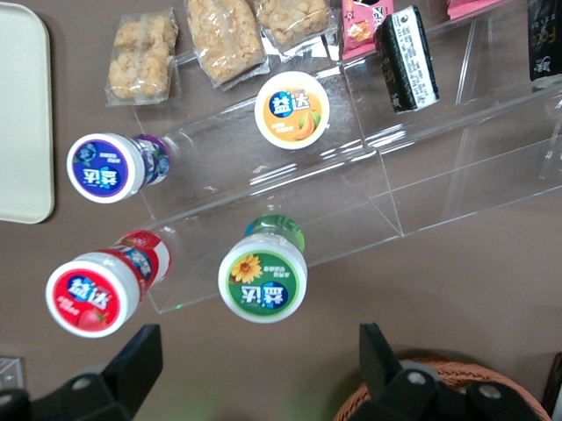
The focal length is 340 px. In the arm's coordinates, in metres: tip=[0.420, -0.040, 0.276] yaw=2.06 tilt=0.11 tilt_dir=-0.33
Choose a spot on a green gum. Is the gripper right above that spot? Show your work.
Green gum: pixel (263, 274)
Where the gripper would land: (276, 280)
Error right in the image: about -0.008 m
Error up in the image: about 0.003 m
Image right, in the arm's axes = (cos(yaw), sin(yaw)) = (cos(2.06), sin(2.06)) = (-0.470, 0.883)
Image up, in the arm's axes = (-sin(yaw), cos(yaw)) = (-0.883, -0.470)
Move = error right * image right + error up * image up = -0.008 * (-0.470, 0.883) + 0.003 * (-0.883, -0.470) = (0.001, -0.008) m
Goal = tip + move = (0.420, -0.040) + (0.001, -0.008) = (0.421, -0.048) m
Distance to move = sqrt(0.001^2 + (-0.008)^2) = 0.008 m
Lined up (within 0.02 m)? 0.008 < 0.02, so yes
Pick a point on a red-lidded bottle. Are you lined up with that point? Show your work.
Red-lidded bottle: pixel (95, 292)
Where the gripper would land: (276, 280)
Error right in the image: about -0.117 m
Error up in the image: about -0.009 m
Image right, in the arm's axes = (cos(yaw), sin(yaw)) = (cos(2.06), sin(2.06)) = (-0.470, 0.883)
Image up, in the arm's axes = (-sin(yaw), cos(yaw)) = (-0.883, -0.470)
Move = error right * image right + error up * image up = -0.117 * (-0.470, 0.883) + (-0.009) * (-0.883, -0.470) = (0.063, -0.099) m
Goal = tip + move = (0.420, -0.040) + (0.063, -0.099) = (0.483, -0.139) m
Distance to move = sqrt(0.063^2 + (-0.099)^2) = 0.117 m
Lined up (within 0.02 m)? 0.117 >= 0.02, so no
